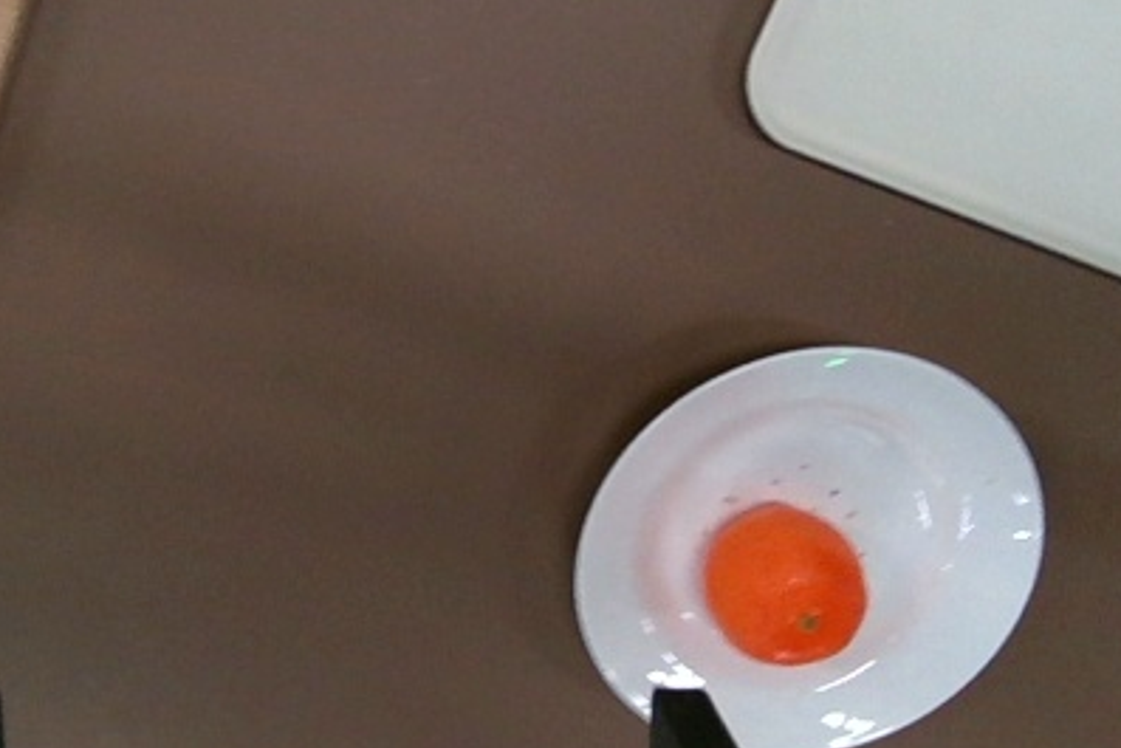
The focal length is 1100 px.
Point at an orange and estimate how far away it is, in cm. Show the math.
Location: (783, 585)
Edge pixels: (704, 584), (865, 584)
Size in the image = 865 − 704 = 161 px
Physical size ≈ 7.3 cm
Depth = focal length × physical size ÷ size in the image = 1100 × 7.3 ÷ 161 = 49.9 cm
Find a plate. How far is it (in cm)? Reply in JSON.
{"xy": [913, 467], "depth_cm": 53.4}
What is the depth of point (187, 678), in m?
0.565
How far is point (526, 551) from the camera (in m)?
0.548
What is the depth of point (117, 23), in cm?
45.9
